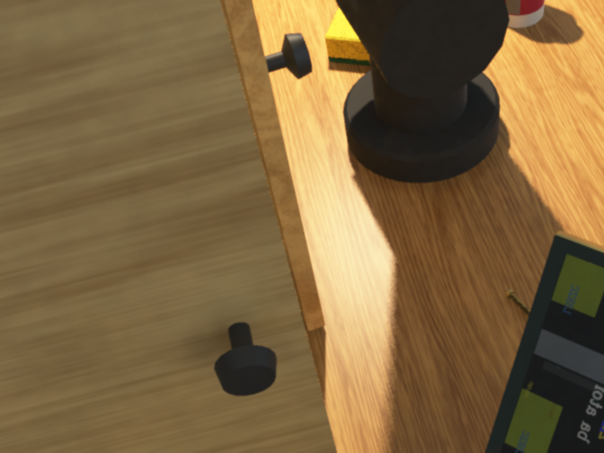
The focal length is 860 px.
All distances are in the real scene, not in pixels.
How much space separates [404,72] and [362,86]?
0.448ft

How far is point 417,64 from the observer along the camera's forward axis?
659 mm

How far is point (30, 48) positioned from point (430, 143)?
51.1 cm

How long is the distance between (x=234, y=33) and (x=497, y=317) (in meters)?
0.324

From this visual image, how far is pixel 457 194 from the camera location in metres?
0.741

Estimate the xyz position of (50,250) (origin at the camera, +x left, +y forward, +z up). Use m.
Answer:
(0.096, 0.329, -0.009)

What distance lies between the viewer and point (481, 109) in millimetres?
754

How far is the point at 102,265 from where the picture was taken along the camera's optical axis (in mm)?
341

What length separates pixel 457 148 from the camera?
72.9 centimetres

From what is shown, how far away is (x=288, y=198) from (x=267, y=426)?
156 millimetres

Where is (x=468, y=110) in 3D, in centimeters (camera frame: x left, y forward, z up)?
(-14.6, 75.5, 10.2)

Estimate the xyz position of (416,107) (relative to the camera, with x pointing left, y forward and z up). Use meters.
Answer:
(-0.096, 0.723, 0.100)

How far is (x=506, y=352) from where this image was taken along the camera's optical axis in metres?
0.636

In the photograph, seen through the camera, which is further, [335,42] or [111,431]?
[335,42]

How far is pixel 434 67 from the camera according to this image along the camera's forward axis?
66.8 centimetres

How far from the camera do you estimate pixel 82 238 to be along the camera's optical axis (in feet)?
1.076

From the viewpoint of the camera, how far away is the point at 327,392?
0.637 meters

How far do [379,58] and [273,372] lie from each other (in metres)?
0.338

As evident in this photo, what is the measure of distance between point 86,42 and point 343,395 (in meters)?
0.421
